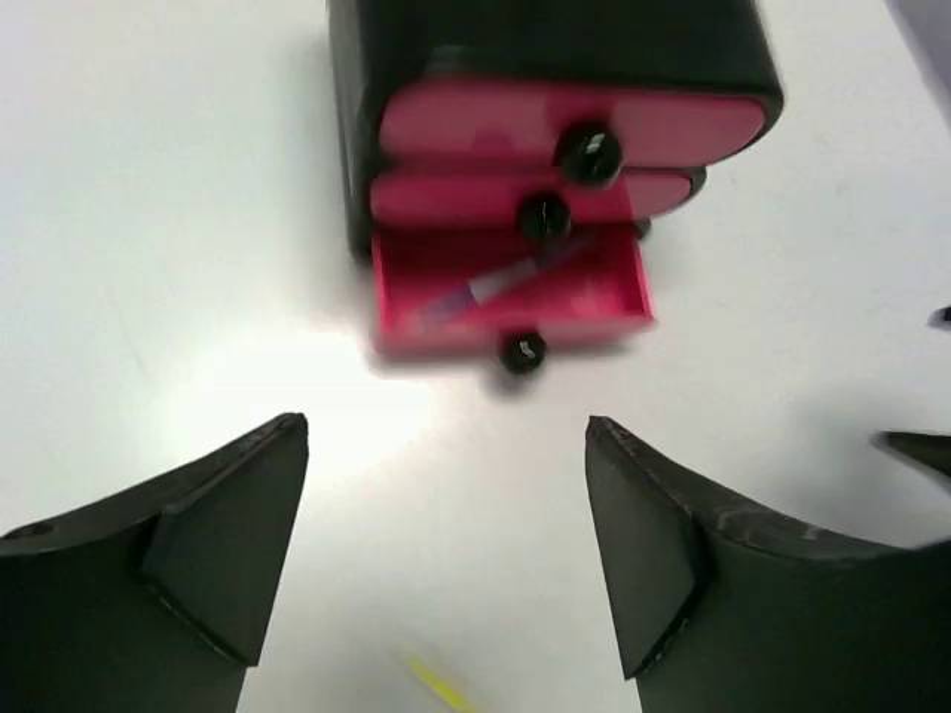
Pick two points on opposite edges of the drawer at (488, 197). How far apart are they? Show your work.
Actual size: about 18.3 cm
Endpoints: (370, 197), (690, 197)
Size in the image = 690 - 370 = 320 px
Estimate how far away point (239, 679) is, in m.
0.109
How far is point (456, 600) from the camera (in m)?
0.341
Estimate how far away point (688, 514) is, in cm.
8.3
